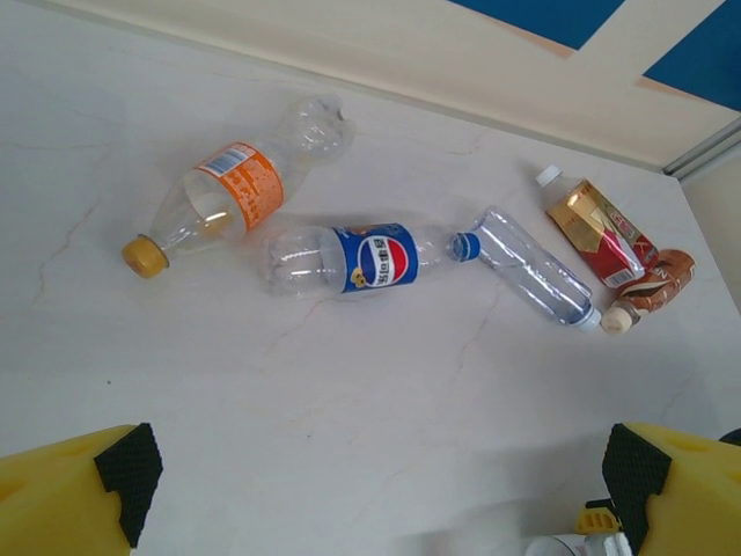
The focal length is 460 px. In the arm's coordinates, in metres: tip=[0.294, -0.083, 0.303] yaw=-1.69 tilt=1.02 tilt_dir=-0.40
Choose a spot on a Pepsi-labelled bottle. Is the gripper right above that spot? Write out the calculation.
Pepsi-labelled bottle: at (320, 261)
Spot straight below the gripper: (214, 509)
Offset right in the image ≈ 0.055 m
Offset up in the image ≈ 0.193 m
Image right, in the arm's axes = (cos(yaw), sin(yaw)) = (cos(-1.69), sin(-1.69)) = (-0.119, -0.993)
Image up, in the arm's axes = (-sin(yaw), cos(yaw)) = (0.993, -0.119)
Move = offset right × image right + offset up × image up = 0.055 × (-0.119, -0.993) + 0.193 × (0.993, -0.119) = (0.185, -0.078) m
Target = tip + move = (0.294, -0.083) + (0.185, -0.078) = (0.479, -0.161) m
Length of the move = √(0.185² + (-0.078)²) = 0.201 m
Lined up (within 0.02 m)? 0.201 ≥ 0.02, so no
